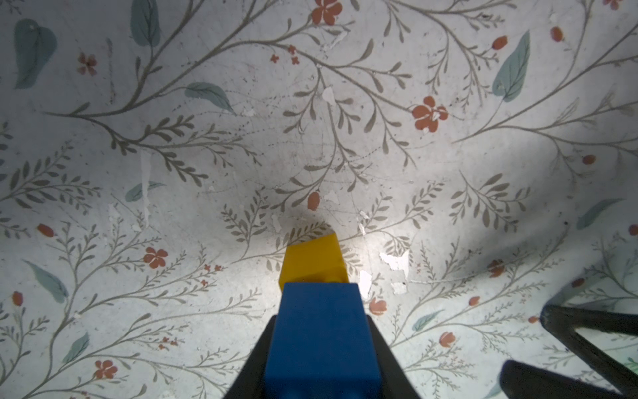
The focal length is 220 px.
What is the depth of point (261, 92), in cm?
12.1
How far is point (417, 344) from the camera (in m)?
0.158
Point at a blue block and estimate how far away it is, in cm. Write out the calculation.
Pixel: (322, 363)
Opposite edges: (271, 340), (372, 340)
Size in pixels = 372 - 271 = 101 px
Actual size ≈ 3.2 cm
Distance from the camera = focal length * actual size / size in pixels = 220 * 3.2 / 101 = 7.0 cm
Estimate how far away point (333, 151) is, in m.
0.129
